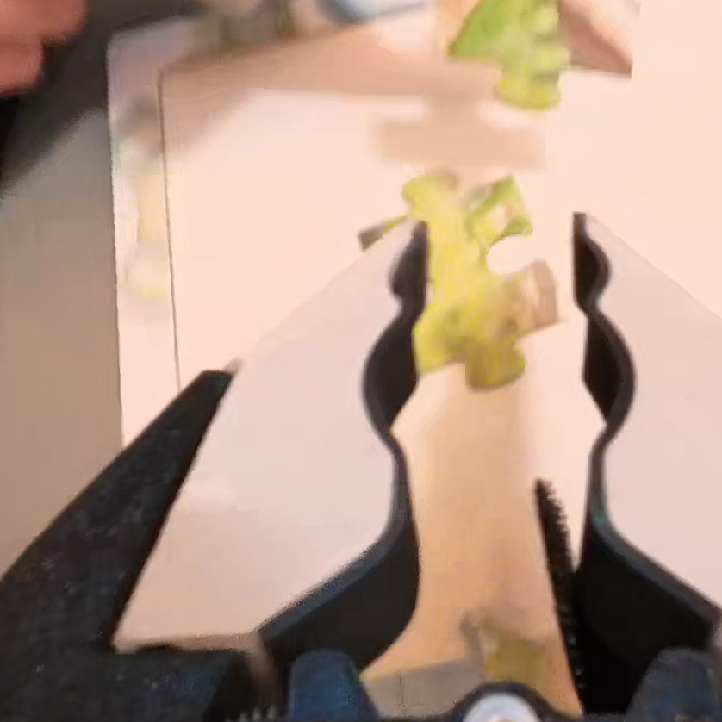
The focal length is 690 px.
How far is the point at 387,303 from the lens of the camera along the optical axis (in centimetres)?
10.7

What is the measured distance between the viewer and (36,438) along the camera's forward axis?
0.695ft

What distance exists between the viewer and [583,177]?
0.600ft

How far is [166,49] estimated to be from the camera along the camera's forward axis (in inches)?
9.12

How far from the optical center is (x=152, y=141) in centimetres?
22.5

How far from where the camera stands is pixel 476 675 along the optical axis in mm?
165

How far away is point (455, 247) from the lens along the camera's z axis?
189 millimetres

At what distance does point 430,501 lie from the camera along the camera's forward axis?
6.96 inches
